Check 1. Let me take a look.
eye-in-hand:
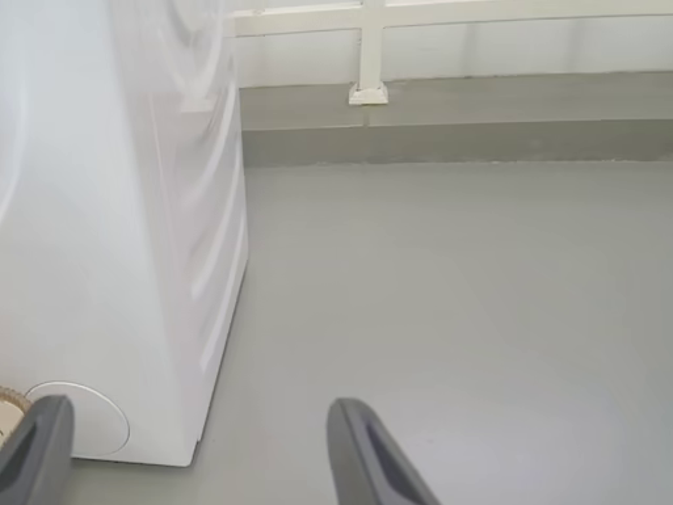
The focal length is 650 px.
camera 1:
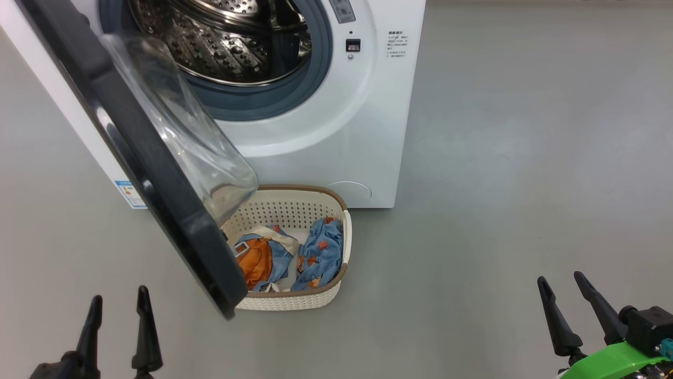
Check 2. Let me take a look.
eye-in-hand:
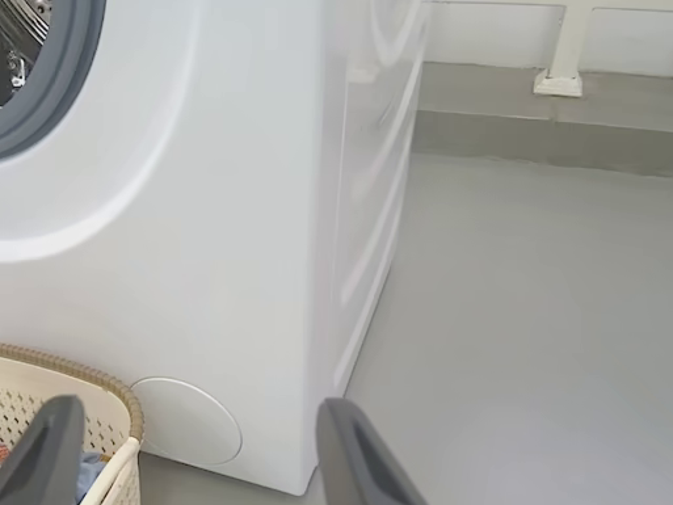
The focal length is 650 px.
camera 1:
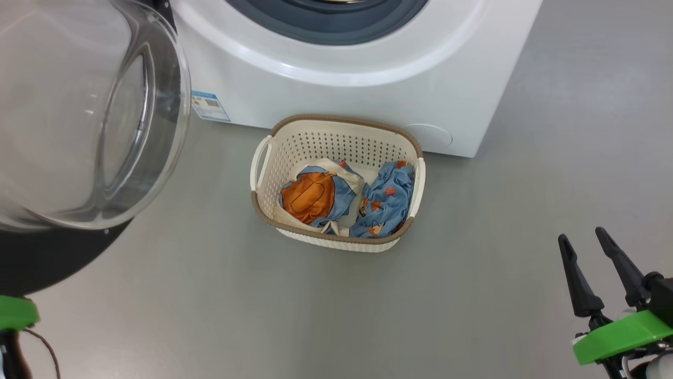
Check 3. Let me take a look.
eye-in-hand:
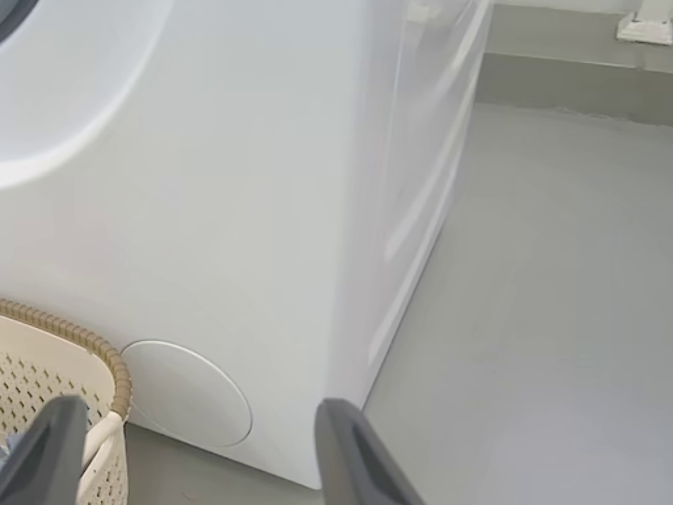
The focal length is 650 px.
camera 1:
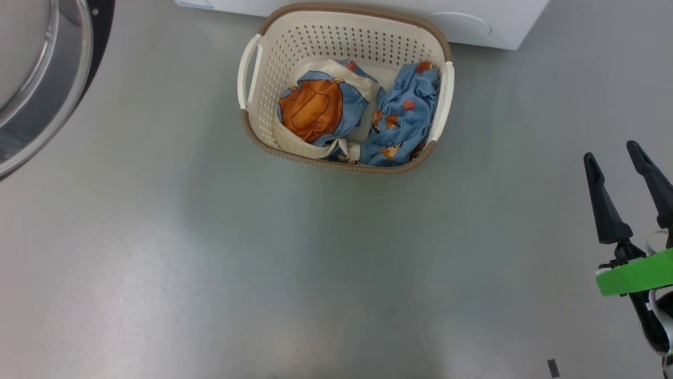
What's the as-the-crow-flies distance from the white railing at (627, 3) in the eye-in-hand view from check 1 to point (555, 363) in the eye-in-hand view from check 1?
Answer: roughly 77 cm
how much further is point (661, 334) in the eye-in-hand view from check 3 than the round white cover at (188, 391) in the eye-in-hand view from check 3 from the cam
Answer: roughly 24 cm
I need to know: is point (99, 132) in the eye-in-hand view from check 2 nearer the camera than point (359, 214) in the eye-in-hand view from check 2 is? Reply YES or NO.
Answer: YES
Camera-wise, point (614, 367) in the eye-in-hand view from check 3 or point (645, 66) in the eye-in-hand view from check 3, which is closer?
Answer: point (614, 367) in the eye-in-hand view from check 3
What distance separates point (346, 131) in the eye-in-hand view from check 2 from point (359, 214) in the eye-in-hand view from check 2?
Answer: roughly 13 cm
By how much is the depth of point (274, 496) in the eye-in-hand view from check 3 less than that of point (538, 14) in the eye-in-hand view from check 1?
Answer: 84 cm
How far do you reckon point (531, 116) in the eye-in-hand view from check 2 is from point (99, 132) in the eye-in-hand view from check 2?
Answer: roughly 88 cm
